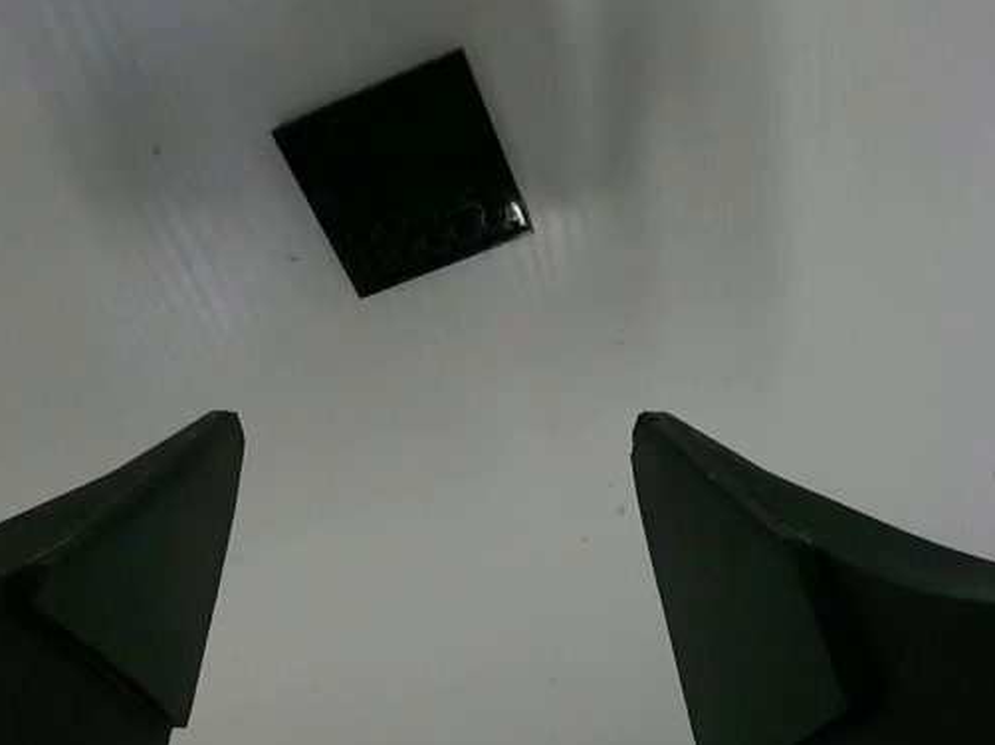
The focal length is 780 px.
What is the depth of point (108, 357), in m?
0.211
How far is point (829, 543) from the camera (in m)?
0.084
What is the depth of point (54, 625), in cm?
7.9
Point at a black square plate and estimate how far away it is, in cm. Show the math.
Location: (401, 169)
Endpoints: (316, 215), (499, 138)
Span in the image = √((499 - 316)² + (215 - 138)²) = 199 px
True span ≈ 4.8 cm
Distance = focal length × true span / span in the image = 780 × 4.8 / 199 = 18.8 cm
